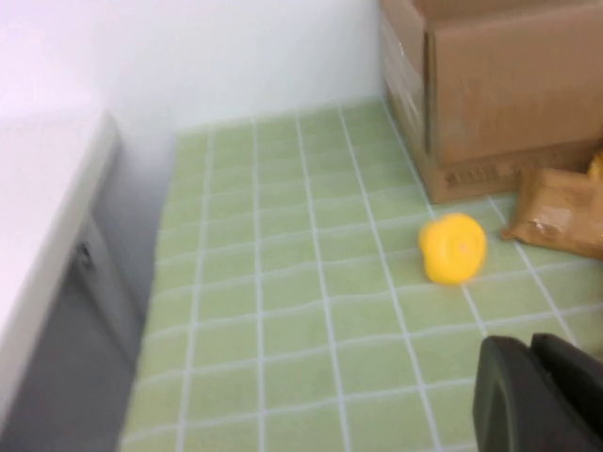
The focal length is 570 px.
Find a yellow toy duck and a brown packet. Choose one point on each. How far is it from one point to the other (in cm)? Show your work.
Yellow toy duck: at (452, 247), depth: about 37.1 cm
Brown packet: at (565, 208), depth: about 38.5 cm
Gap in the image plane: about 8.3 cm
Depth gap = 38.5 - 37.1 = 1.4 cm
Total distance = sqrt(gap in the image plane^2 + depth gap^2) = sqrt(8.3^2 + 1.4^2) = 8.4 cm
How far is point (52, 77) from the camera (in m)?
0.559
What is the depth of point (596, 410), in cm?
8.6
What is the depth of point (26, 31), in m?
0.531
